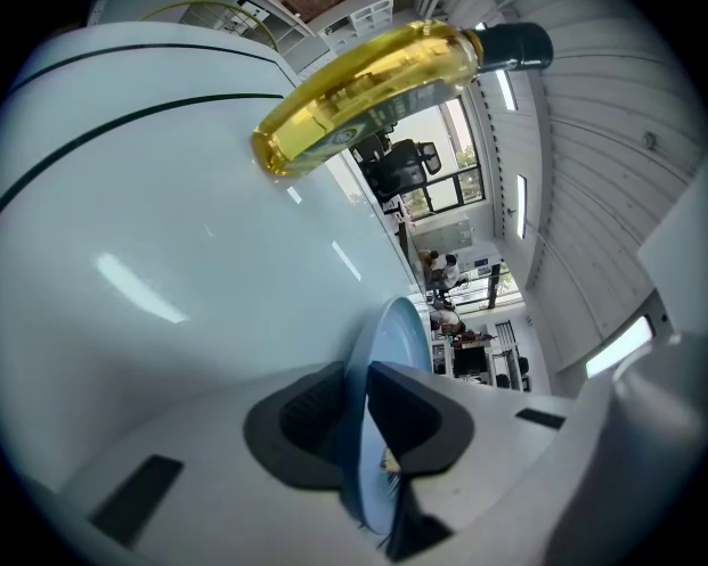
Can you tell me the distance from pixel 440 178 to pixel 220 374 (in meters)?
4.95

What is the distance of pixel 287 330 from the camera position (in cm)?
9.6

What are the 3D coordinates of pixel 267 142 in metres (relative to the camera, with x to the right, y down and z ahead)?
(-0.059, -0.096, 0.090)

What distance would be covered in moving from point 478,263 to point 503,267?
104.8cm

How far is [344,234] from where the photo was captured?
18.4 cm

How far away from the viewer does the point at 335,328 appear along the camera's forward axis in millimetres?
136

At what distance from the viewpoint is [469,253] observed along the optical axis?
15.309ft

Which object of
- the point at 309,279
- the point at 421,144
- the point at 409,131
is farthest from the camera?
the point at 409,131

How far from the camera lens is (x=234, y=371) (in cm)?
6.4

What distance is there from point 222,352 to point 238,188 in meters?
0.09

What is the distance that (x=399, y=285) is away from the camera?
0.33 m

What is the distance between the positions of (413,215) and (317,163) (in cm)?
503.9

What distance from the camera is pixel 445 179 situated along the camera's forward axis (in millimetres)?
3597

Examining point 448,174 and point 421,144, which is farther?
point 448,174

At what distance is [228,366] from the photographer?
6.3cm

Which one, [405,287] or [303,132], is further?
[405,287]

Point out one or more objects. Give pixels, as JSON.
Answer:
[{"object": "plate", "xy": [400, 331]}, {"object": "bottle", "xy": [364, 97]}, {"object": "table", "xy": [157, 275]}]

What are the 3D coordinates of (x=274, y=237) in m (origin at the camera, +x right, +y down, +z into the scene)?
(-0.050, -0.029, 0.101)
